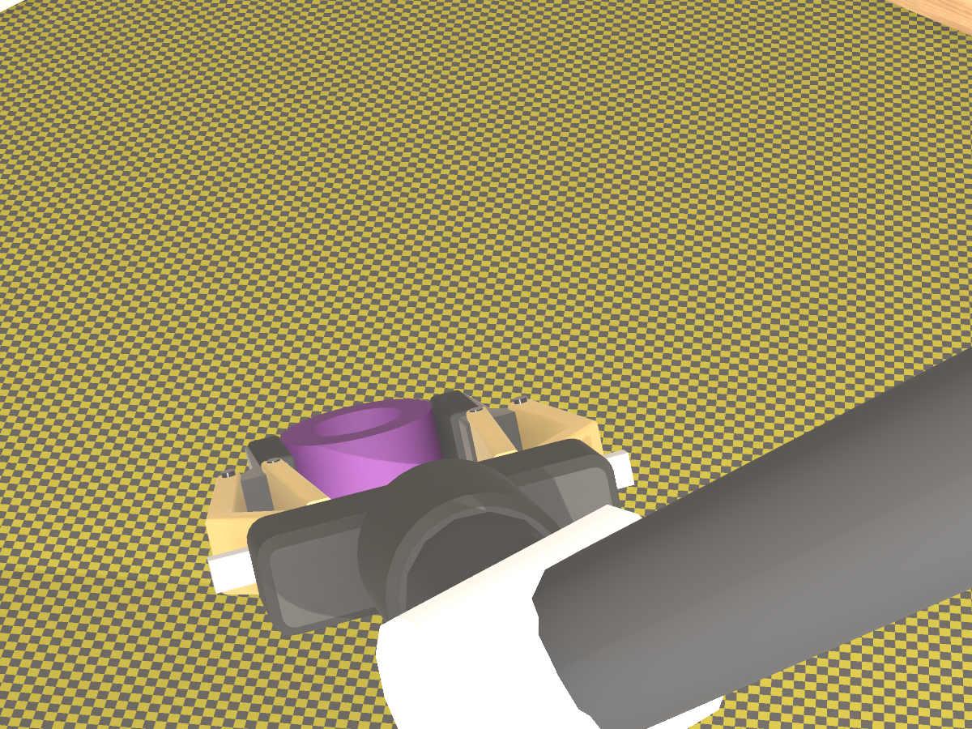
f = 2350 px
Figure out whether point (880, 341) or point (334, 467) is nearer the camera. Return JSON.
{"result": "point (334, 467)"}
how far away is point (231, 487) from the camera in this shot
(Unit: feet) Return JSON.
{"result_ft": 2.4}
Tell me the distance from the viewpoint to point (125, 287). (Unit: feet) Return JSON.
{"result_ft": 9.4}
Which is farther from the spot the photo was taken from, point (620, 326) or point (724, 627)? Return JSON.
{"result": "point (620, 326)"}
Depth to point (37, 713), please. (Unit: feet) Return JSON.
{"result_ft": 7.6}
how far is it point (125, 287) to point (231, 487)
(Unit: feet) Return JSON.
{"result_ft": 7.1}
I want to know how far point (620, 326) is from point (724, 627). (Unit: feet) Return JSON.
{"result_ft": 7.5}
